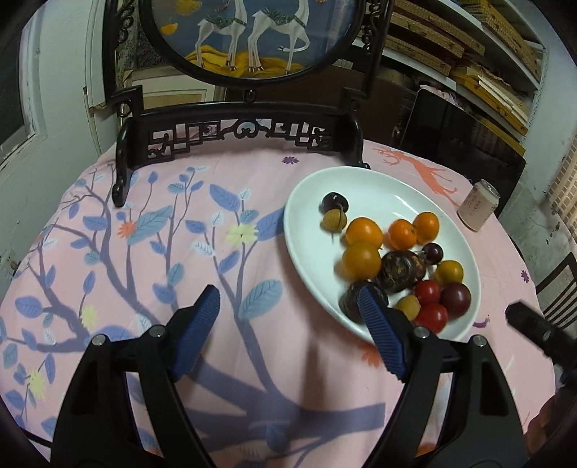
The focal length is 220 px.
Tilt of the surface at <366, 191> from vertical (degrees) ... 63
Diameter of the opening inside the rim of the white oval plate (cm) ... 25
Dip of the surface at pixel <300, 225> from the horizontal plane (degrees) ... 45
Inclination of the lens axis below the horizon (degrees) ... 47
